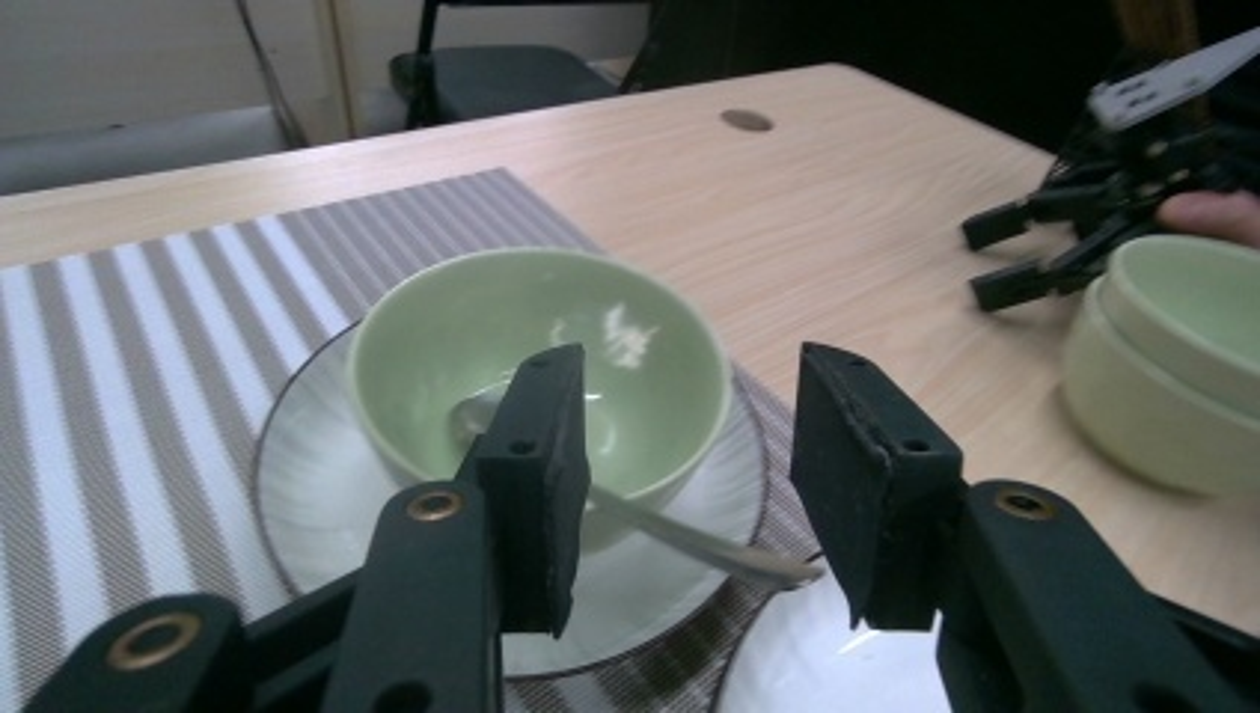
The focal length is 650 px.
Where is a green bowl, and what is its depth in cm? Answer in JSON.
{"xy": [497, 304], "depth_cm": 25.5}
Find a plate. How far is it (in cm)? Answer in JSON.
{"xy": [325, 482], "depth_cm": 23.6}
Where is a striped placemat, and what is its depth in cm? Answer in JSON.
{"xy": [164, 331], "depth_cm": 29.7}
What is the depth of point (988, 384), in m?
0.350
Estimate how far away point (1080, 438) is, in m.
0.328
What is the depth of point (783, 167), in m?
0.518
